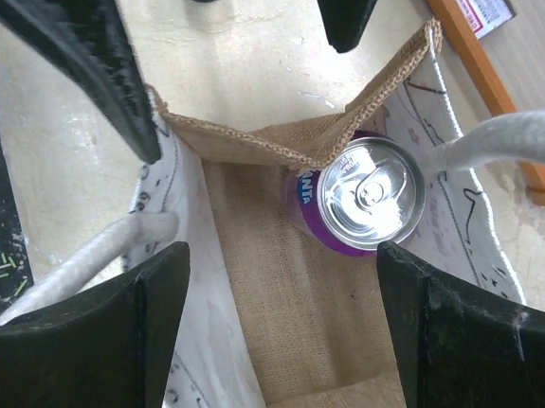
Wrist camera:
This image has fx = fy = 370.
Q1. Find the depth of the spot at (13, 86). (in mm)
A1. 272

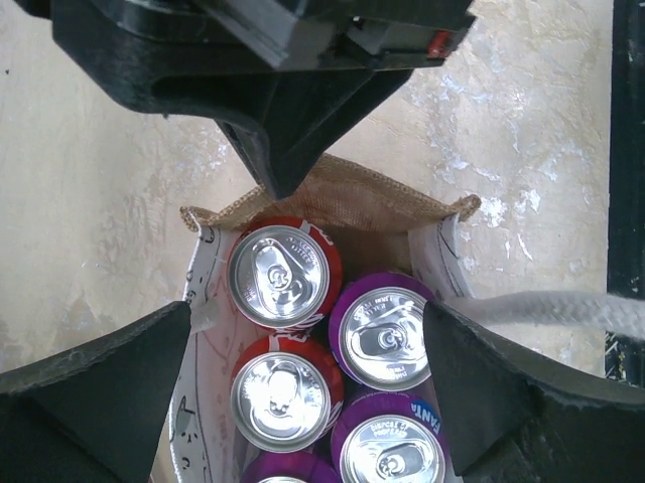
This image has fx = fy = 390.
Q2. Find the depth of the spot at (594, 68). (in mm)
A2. 299

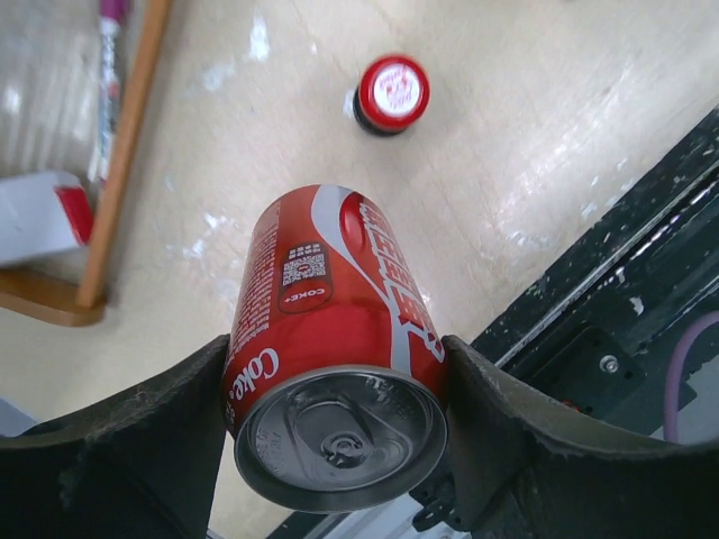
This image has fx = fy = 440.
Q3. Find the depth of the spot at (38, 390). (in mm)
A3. 336

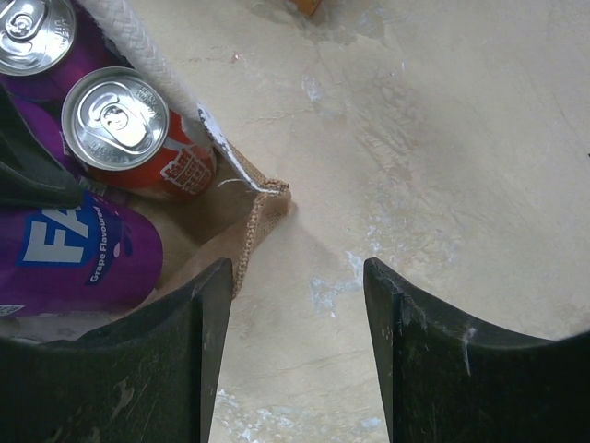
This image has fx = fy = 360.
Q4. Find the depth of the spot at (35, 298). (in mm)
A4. 139

